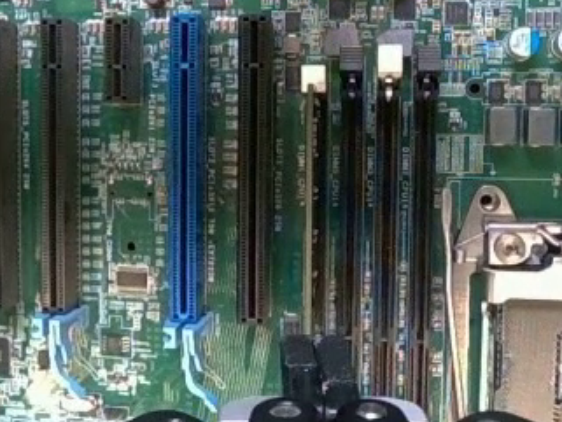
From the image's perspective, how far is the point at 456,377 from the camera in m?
0.201

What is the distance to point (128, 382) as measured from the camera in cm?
22.0

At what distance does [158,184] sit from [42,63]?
0.050m

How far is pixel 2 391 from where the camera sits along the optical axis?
22.6 cm

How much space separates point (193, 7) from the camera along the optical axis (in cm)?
20.4

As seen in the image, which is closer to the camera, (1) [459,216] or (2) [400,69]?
(2) [400,69]

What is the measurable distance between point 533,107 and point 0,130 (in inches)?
6.23

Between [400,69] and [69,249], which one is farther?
[69,249]

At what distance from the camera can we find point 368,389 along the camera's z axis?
20.7 centimetres

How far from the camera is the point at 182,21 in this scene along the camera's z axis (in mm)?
195

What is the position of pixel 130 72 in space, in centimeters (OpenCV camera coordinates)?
(-4.5, -4.1, 20.2)

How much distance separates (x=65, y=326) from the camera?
0.209 meters

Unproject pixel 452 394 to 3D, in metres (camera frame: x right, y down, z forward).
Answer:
(0.050, 0.053, 0.206)

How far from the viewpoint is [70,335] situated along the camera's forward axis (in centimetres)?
21.4

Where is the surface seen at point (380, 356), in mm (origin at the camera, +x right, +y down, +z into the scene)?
(29, 42, 207)

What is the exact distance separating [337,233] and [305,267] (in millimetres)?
13

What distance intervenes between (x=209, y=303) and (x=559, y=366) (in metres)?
0.103

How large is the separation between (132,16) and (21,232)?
3.02 inches

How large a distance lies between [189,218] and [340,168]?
0.046 metres

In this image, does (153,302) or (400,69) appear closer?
(400,69)

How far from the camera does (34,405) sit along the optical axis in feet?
0.737
